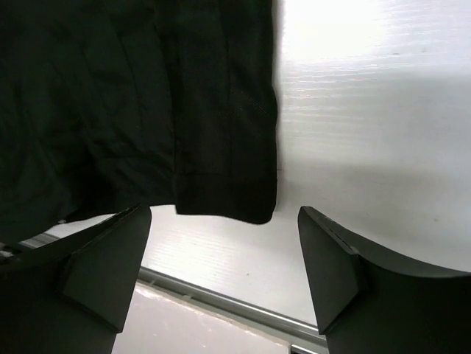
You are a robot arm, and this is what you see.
1. how much to nudge the hand left or right for the clothing at (135, 101)
(Unit: inches)
left by 2.9
2. How far ahead of your fingertips is the clothing at (135, 101), counting only the way the gripper faces (inches)? Digits only.
4.2
